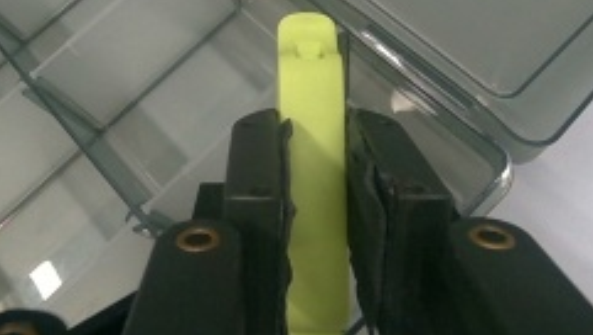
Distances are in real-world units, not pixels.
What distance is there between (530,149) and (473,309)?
6.7cm

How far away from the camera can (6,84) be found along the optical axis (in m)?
0.175

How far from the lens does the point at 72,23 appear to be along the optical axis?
7.05 inches

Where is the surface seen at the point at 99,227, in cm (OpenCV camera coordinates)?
(-5.9, 1.8, 15.8)

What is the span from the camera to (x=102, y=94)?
0.496 ft

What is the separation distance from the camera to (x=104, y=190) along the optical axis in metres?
0.161

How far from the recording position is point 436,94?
0.395 feet

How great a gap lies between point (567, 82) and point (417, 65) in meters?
0.045

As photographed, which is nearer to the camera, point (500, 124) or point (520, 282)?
point (520, 282)

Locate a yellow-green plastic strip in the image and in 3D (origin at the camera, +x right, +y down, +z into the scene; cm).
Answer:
(316, 183), at (0.3, 0.3, 9.2)

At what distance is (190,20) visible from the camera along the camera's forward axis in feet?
0.518

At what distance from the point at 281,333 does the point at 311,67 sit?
4.5 centimetres

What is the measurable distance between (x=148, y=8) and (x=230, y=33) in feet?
0.118

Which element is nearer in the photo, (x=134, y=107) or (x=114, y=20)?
(x=114, y=20)

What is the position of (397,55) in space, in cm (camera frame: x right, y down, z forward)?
(2.4, -2.6, 12.5)

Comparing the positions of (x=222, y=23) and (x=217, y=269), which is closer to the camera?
(x=217, y=269)

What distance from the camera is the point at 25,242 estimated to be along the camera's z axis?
6.26 inches

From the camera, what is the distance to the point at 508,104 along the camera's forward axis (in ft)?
0.435
